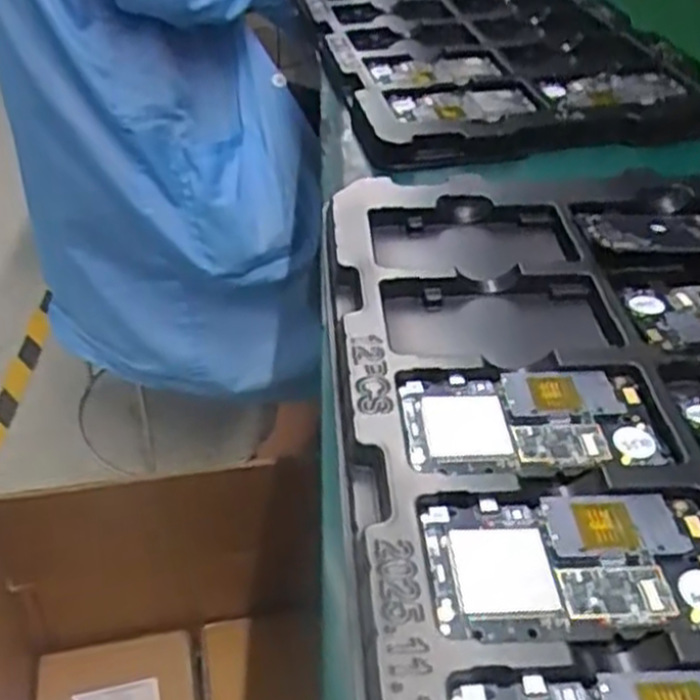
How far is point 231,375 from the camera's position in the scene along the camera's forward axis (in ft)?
3.747

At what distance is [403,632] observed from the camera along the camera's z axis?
12.99 inches

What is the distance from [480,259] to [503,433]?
197 millimetres

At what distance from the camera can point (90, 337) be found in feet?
3.866

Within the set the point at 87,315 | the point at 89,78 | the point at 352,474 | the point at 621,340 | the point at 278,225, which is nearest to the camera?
the point at 352,474

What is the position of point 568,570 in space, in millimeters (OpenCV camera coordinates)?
(94, 95, 362)

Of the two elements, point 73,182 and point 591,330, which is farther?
point 73,182

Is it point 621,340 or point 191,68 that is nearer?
point 621,340

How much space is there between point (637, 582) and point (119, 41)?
875 mm

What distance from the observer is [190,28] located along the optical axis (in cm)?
97.2

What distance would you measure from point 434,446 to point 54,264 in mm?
892

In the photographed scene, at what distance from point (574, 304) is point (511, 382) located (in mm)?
97

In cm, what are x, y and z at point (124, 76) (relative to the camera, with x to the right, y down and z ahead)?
(-28.5, -34.5, 98.4)

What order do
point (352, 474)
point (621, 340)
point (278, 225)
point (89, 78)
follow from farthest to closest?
point (278, 225) → point (89, 78) → point (621, 340) → point (352, 474)

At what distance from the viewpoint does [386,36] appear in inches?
36.42

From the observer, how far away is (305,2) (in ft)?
3.365

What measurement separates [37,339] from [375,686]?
52.18 inches

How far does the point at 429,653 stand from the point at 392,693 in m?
0.022

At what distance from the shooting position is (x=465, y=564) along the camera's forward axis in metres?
0.362

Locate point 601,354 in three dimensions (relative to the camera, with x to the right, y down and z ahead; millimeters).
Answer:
(142, 2, 464)

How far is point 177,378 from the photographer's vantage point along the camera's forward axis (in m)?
1.162

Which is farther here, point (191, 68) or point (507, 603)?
point (191, 68)

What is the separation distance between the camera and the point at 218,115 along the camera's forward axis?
1024 mm
